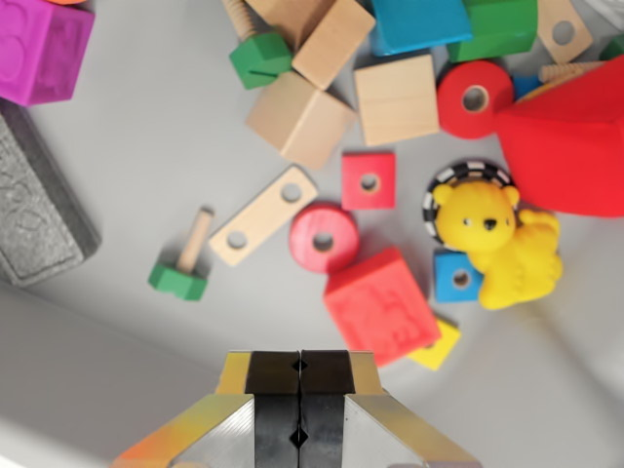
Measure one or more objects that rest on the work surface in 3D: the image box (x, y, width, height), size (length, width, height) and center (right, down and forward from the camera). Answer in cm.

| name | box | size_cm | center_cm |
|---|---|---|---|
| red square block | [324, 247, 117, 120] | [5.5, 5.3, 6.0] | [4.2, 4.1, 32.0] |

